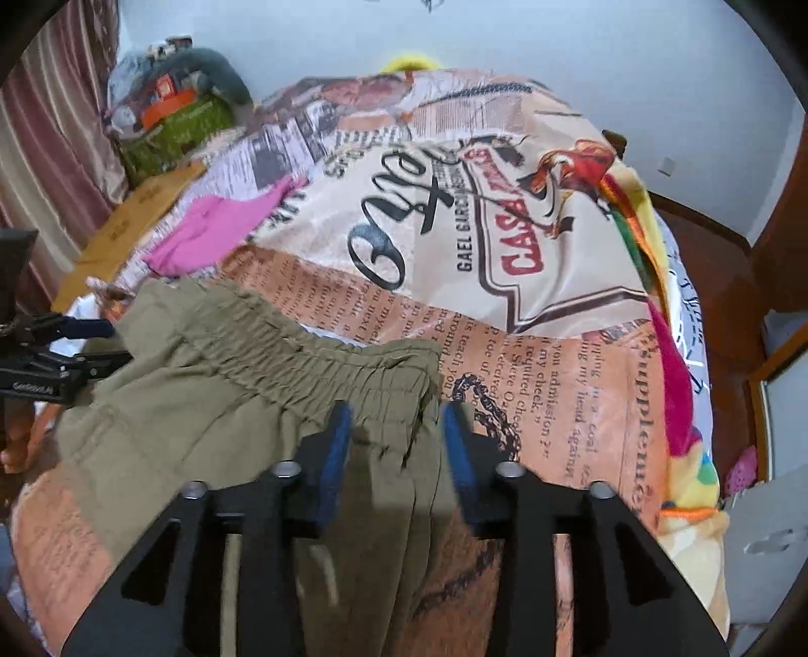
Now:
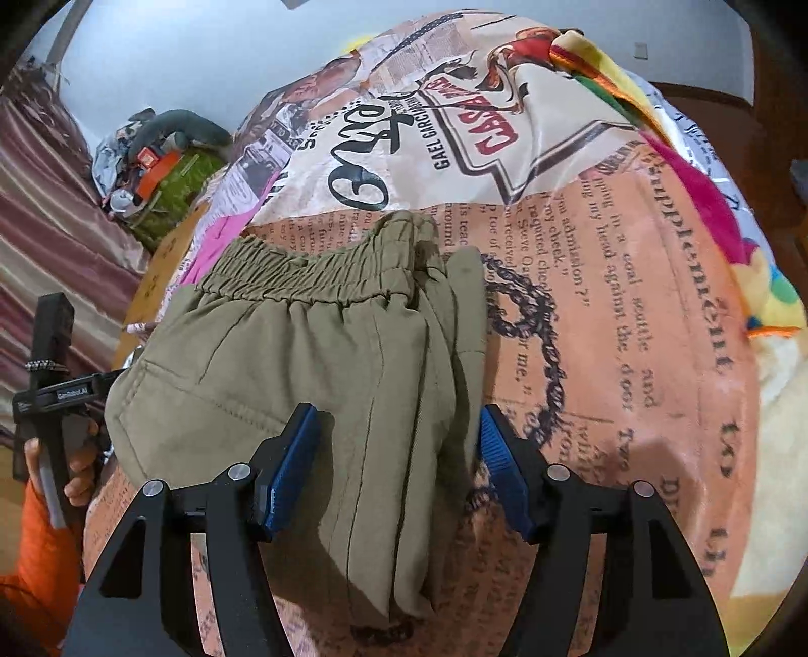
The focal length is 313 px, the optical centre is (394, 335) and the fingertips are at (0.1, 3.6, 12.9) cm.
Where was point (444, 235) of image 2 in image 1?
[443, 343]
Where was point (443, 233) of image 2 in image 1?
[444, 341]
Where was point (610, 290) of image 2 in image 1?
[568, 451]
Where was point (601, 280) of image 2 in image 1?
[564, 438]
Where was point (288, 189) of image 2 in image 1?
[303, 224]
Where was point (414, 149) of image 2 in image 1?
[444, 238]
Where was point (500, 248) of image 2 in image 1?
[489, 374]
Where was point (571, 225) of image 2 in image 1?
[558, 380]
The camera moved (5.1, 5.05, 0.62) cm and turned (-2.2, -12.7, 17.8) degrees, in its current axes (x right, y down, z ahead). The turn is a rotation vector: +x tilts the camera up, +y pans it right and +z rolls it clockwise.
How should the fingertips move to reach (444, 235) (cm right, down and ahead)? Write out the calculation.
In image 1: (443, 343)
Lens distortion: small
With the camera's turn undone = (443, 343) rotated by (2.2, 12.7, -17.8) degrees = (515, 304)
Shift in x = 515 − 444 = 71 px
Pixels from centre = 515 − 394 = 121 px
Depth = (focal length × move right − pixels from centre × move ahead) ÷ shift = (313 × 5.1 − 121 × 0.62) ÷ 71 = (1596.3 − 75.02) ÷ 71 = 1521.28 ÷ 71 = 21.4 cm
Right of the camera ≈ 3.6 cm
Down from the camera ≈ -7.2 cm
Offset = (right, down, depth) − fingertips = (3.6, -7.2, 21.4) − (0.1, 3.6, 12.9) = (3.5, -10.8, 8.5) cm
Between the fingers? no
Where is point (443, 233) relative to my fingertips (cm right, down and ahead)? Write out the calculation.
In image 1: (444, 341)
Lens distortion: small
With the camera's turn undone = (444, 341) rotated by (2.2, 12.7, -17.8) degrees = (515, 301)
Shift in x = 515 − 443 = 72 px
Pixels from centre = 515 − 394 = 121 px
Depth = (focal length × move right − pixels from centre × move ahead) ÷ shift = (313 × 5.1 − 121 × 0.62) ÷ 72 = (1596.3 − 75.02) ÷ 72 = 1521.28 ÷ 72 = 21.1 cm
Right of the camera ≈ 3.5 cm
Down from the camera ≈ -7.2 cm
Offset = (right, down, depth) − fingertips = (3.5, -7.2, 21.1) − (0.1, 3.6, 12.9) = (3.4, -10.8, 8.2) cm
Between the fingers? no
